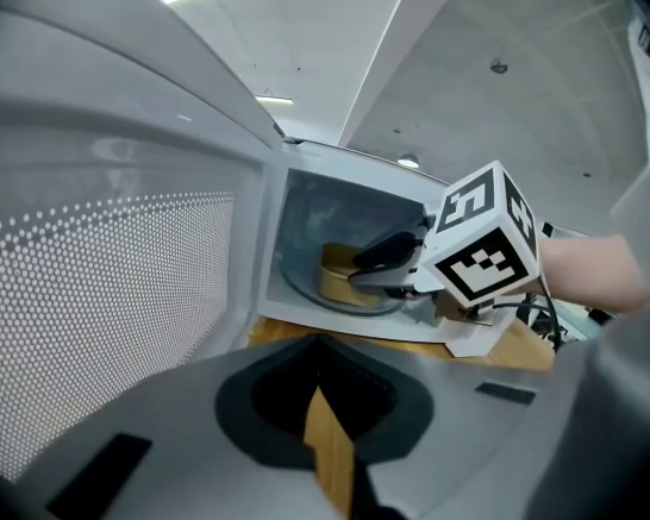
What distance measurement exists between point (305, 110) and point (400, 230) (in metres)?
5.404

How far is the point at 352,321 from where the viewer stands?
0.835 feet

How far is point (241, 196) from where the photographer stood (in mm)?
122

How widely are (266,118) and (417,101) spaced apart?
175.31 inches

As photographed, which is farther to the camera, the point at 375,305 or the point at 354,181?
the point at 375,305

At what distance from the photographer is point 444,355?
0.265 metres

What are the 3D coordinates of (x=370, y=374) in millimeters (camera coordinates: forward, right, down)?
(69, 20, 48)

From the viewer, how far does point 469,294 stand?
114 millimetres

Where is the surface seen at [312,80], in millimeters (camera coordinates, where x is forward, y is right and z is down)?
(2834, -212, -3922)

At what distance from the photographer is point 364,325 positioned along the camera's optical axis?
259 millimetres

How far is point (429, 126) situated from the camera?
340.5 centimetres

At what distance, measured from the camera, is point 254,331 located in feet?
0.754

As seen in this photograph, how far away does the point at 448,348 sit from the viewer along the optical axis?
275 mm

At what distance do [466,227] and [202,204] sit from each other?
158 mm

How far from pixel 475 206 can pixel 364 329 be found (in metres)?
0.218

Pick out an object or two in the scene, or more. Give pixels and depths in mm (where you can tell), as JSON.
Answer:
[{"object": "tan round food container", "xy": [342, 268], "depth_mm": 351}, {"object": "perforated door panel", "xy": [88, 295]}, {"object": "glass turntable", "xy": [311, 293]}]

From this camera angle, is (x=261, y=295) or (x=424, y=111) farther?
(x=424, y=111)

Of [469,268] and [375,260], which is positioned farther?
[375,260]
